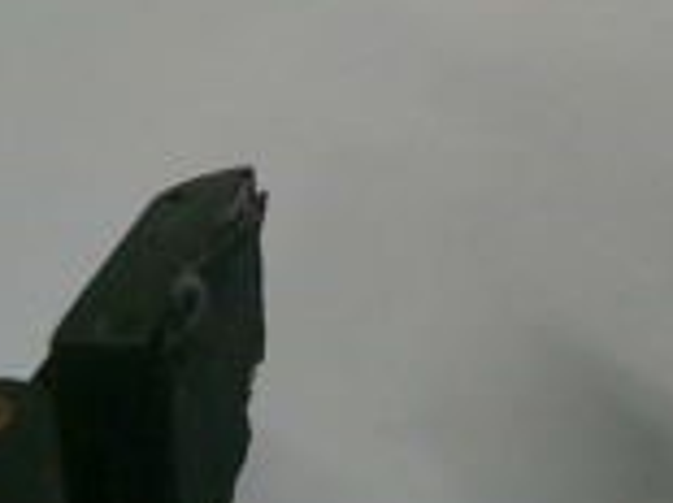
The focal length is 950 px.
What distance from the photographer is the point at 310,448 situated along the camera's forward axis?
0.444 ft

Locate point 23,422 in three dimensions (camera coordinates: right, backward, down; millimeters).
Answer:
(-21, -68, 12)

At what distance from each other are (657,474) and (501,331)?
0.030 metres

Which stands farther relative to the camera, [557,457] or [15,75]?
[15,75]

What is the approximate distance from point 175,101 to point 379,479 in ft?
0.270

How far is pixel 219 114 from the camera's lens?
0.173 meters

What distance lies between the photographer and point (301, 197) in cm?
15.9

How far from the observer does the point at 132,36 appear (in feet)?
0.618

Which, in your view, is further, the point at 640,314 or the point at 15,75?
the point at 15,75

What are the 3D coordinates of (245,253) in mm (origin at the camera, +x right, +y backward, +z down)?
(-8, -90, 0)

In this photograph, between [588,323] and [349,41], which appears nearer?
[588,323]

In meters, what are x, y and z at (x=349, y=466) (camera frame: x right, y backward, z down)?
(0.002, -0.133, 0.029)

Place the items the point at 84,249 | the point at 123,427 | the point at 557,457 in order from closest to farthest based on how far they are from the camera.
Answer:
the point at 123,427 < the point at 557,457 < the point at 84,249

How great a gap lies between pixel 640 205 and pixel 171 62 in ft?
0.303

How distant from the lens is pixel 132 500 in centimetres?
7.3

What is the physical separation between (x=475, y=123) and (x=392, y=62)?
2.2 cm

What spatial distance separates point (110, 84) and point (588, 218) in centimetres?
9.4

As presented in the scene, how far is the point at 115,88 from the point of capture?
0.594 ft

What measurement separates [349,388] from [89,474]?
6.9cm

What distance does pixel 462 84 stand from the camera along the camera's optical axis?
0.544ft

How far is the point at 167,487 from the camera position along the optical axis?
2.84 inches

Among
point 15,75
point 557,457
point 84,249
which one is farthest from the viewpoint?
point 15,75

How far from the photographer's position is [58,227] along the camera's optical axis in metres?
0.165
